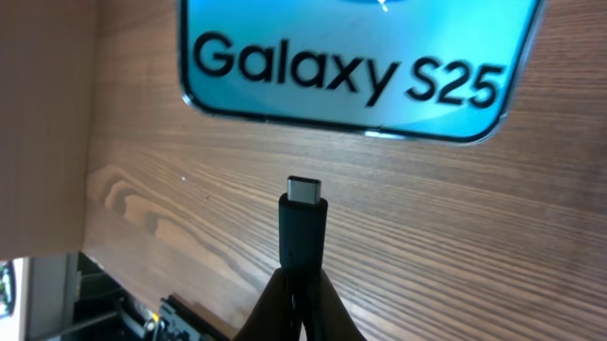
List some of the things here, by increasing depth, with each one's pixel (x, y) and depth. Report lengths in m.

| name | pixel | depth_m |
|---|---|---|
| blue rectangular sign | [445, 70] | 0.058 |
| black plastic part | [302, 226] | 0.082 |

